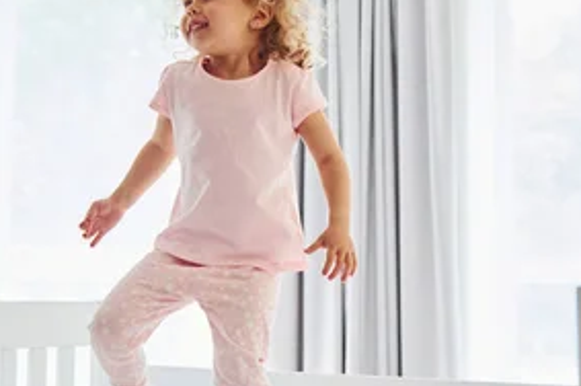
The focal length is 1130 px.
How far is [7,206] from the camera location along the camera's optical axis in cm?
286

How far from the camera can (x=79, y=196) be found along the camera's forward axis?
2987mm

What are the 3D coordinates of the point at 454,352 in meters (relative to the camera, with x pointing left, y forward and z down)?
(-0.39, 2.71, 0.38)

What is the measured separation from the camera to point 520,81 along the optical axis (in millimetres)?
3036

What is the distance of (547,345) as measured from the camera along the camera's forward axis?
9.66 ft

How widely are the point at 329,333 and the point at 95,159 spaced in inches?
30.7

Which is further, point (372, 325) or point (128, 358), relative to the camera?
point (372, 325)

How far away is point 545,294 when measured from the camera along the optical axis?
9.72ft

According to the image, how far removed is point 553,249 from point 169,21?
1.56m

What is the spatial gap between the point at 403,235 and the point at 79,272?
0.86 metres

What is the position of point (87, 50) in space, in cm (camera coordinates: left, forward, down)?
(55, 304, -38)

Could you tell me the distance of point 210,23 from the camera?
163 centimetres

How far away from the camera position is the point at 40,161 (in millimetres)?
2958

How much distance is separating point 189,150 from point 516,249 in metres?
1.57

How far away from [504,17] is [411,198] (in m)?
0.63

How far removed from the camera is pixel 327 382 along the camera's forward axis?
1936mm

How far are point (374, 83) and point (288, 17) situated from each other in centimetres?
120

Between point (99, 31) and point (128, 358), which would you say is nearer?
point (128, 358)

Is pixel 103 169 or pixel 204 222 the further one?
pixel 103 169

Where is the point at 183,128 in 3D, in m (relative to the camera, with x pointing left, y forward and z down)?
(0.16, 1.65, -0.09)

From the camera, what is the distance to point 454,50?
9.18 ft
